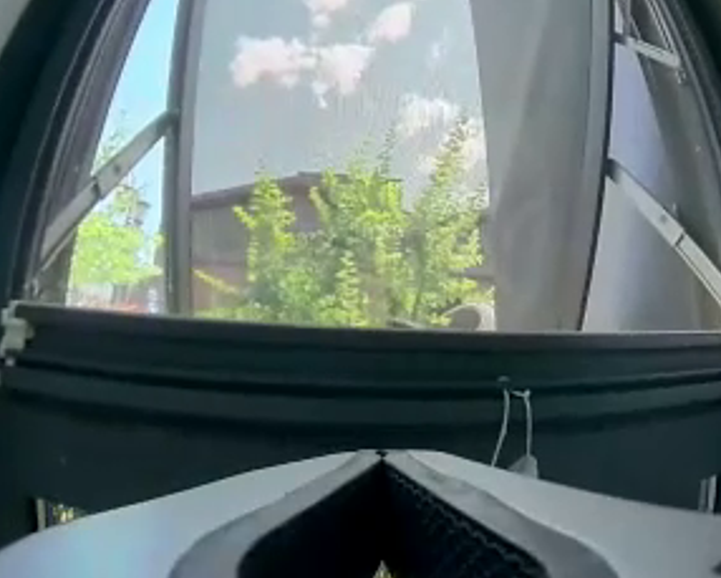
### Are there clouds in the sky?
Yes, there are some clouds in the sky.

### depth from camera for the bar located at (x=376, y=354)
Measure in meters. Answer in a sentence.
It's about 0.241 m away.

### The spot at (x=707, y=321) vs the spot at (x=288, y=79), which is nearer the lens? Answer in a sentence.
The closer one is the spot at (x=707, y=321).

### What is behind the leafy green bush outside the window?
A brown building is behind the leafy green bush.

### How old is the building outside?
The photo can't show how old the building is, so I can't tell.

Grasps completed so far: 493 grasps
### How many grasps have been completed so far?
493 grasps

